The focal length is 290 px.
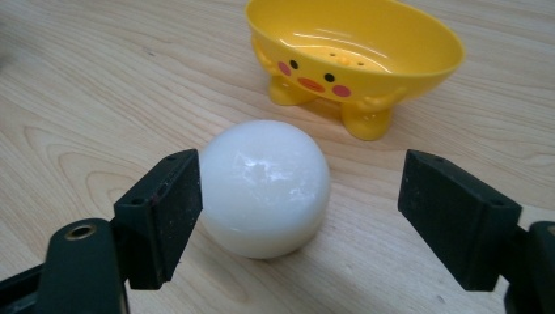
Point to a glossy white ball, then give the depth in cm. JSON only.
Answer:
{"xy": [262, 187], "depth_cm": 12.2}

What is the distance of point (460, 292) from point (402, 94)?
0.316ft

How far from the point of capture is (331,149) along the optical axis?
0.581 feet

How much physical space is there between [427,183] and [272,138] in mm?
71

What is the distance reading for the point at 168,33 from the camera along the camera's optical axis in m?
0.265

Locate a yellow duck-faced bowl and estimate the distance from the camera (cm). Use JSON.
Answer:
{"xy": [354, 49], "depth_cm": 19.4}

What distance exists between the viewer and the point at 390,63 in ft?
0.598

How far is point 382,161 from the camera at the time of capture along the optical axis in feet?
0.560

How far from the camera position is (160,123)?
0.198 metres

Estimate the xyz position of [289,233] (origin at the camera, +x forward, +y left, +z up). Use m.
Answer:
(0.120, -0.005, -0.032)

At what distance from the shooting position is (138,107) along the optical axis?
0.209m

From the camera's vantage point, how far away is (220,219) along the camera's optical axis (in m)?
0.122

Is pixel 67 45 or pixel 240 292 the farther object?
pixel 67 45

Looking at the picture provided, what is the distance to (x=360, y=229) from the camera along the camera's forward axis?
0.147 meters

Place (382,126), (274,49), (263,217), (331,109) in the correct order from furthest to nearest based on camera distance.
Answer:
(331,109), (382,126), (274,49), (263,217)

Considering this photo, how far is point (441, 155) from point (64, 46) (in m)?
0.327

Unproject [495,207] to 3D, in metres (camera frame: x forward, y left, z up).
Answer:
(0.064, -0.049, -0.011)

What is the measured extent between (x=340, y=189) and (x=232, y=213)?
0.227 ft

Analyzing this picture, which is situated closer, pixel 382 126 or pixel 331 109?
pixel 382 126
